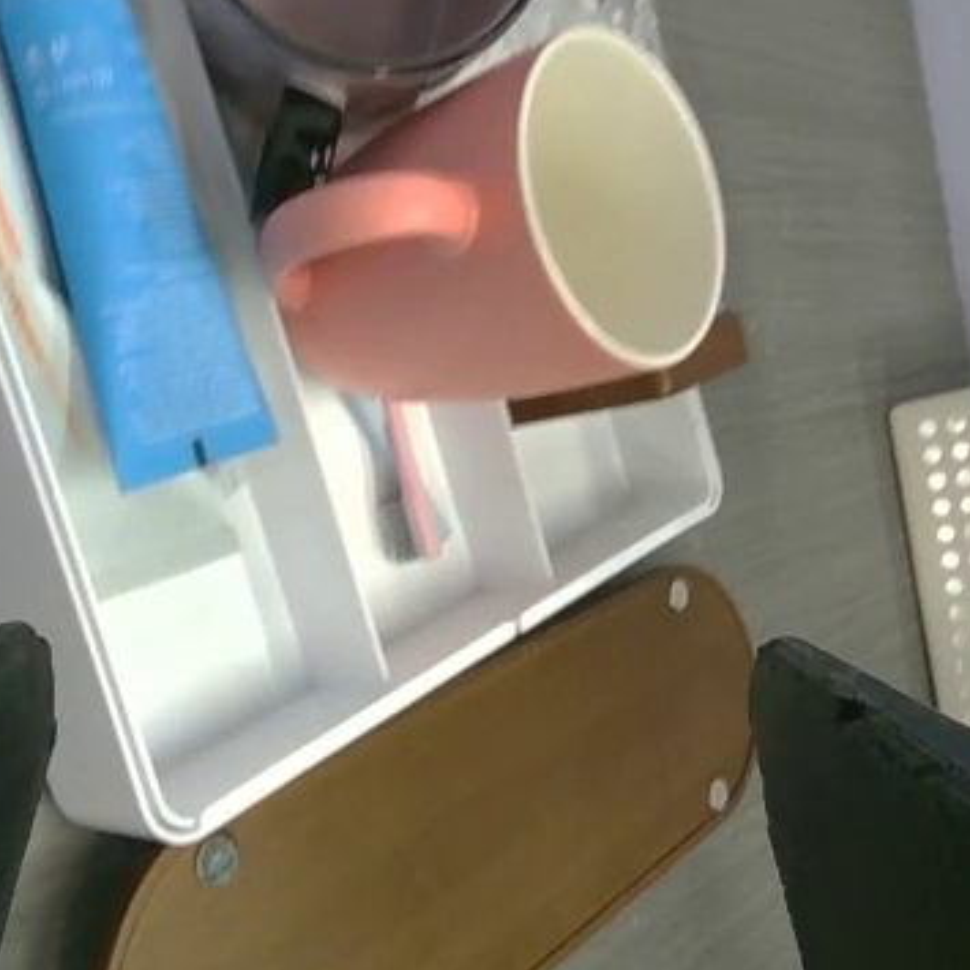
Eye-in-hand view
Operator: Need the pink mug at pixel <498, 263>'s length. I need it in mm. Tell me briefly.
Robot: 120 millimeters or so.
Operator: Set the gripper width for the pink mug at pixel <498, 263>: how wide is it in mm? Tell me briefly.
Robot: 73 millimeters
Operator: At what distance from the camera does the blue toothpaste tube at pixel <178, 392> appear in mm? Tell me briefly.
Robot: Maybe 268 millimeters.
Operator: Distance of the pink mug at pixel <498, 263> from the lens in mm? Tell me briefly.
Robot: Approximately 259 millimeters.
